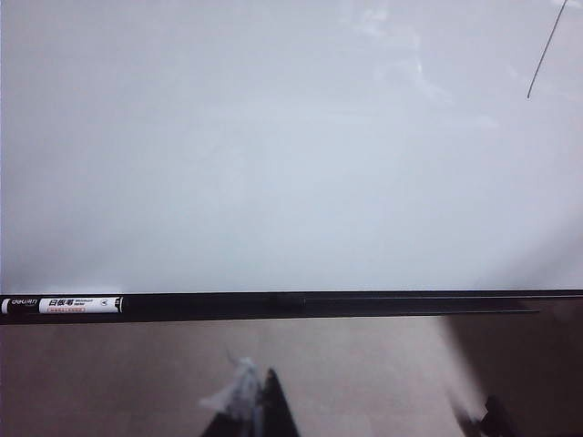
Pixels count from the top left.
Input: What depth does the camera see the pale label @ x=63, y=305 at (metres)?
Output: Roughly 0.404m.
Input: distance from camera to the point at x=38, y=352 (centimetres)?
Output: 71.3cm.
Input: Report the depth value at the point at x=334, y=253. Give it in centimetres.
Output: That's 44.5cm.
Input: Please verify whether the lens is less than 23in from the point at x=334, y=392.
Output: no
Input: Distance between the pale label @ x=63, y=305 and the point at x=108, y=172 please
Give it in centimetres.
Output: It comes to 14.7cm.
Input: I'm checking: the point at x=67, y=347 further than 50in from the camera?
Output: no
